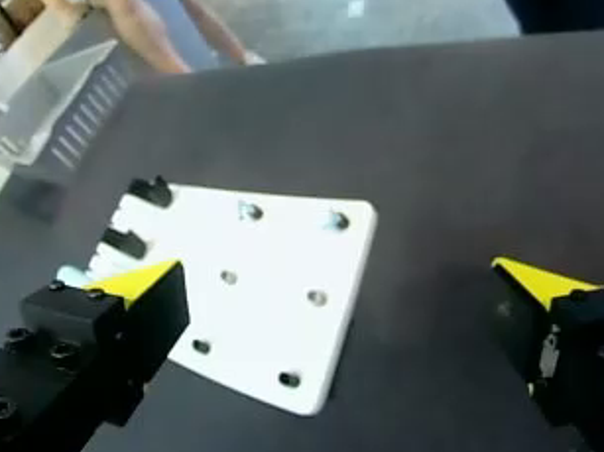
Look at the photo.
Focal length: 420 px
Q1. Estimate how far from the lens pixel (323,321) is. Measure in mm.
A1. Roughly 277 millimeters.

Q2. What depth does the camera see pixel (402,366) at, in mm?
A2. It's about 245 millimeters away.

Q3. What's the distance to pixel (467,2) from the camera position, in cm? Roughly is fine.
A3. Pixel (467,2) sits about 141 centimeters away.

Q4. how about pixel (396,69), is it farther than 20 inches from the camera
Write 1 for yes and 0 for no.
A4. 0

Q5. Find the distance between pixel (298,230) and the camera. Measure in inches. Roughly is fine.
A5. Looks like 13 inches.

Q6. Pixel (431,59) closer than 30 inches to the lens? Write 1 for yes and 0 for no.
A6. 1

